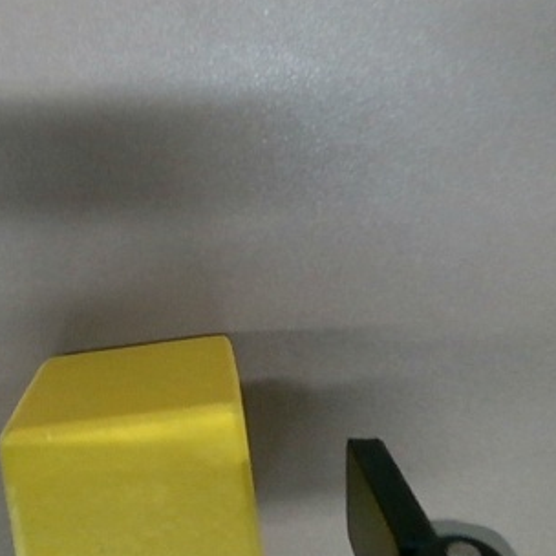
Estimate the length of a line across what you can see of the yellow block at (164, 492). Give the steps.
True size: about 4.8 cm
Endpoints: (12, 513), (251, 481)
Size in the image = sqrt((251 - 12)^2 + (513 - 481)^2) = 241 px
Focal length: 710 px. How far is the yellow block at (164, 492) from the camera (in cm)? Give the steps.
Depth = focal length * true size / size in the image = 710 * 4.8 / 241 = 14.1 cm
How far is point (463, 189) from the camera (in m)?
0.18
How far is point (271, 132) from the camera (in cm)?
17.8
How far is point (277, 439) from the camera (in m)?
0.19
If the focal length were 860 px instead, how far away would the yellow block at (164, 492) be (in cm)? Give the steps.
Depth = focal length * true size / size in the image = 860 * 4.8 / 241 = 17.1 cm
